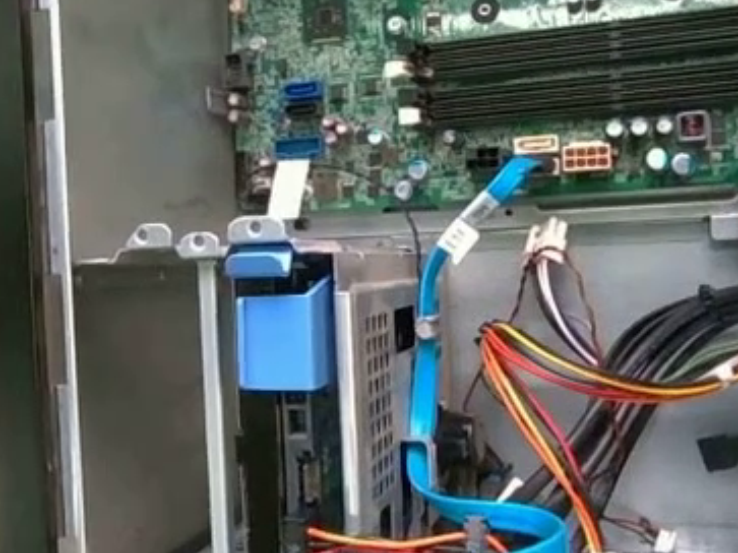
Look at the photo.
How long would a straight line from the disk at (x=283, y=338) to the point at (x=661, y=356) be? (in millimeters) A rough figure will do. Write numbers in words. one hundred forty-eight millimetres
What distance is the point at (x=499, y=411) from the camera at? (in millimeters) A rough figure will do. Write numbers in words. three hundred fifty-six millimetres
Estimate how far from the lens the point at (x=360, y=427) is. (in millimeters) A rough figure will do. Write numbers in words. two hundred thirty-three millimetres
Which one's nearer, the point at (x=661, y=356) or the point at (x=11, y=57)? the point at (x=11, y=57)
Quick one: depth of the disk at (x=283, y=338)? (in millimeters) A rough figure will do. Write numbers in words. two hundred twenty millimetres
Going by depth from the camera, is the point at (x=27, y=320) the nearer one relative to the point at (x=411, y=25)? yes
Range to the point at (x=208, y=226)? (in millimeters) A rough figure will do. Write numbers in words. three hundred fifty-nine millimetres
